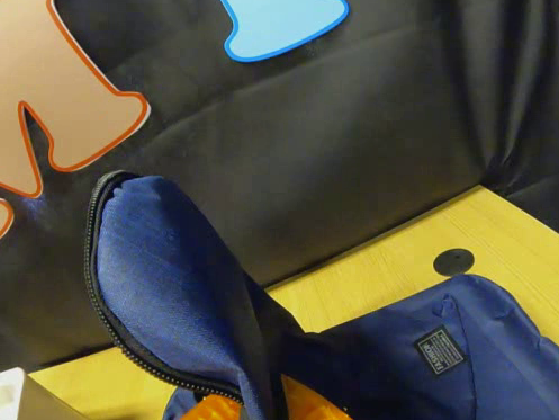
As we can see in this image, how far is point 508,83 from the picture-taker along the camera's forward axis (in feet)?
1.37

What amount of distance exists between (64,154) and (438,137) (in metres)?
0.48

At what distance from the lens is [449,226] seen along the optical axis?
470 millimetres

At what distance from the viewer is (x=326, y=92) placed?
1.335 ft

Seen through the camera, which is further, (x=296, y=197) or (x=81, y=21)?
(x=296, y=197)

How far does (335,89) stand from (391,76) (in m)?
0.08

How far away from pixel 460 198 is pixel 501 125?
0.15m

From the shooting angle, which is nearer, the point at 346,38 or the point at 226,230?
the point at 346,38

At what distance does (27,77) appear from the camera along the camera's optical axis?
0.31m

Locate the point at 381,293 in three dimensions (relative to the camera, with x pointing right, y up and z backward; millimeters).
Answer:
(129, -117, -425)

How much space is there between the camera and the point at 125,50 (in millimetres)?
340

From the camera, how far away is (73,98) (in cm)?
34.4

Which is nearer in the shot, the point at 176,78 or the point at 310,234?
the point at 176,78

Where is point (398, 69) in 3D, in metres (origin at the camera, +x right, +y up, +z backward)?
(0.150, 0.202, -0.403)

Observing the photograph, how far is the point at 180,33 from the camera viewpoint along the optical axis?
349mm

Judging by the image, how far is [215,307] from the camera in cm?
10.3

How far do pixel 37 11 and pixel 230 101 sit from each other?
279mm
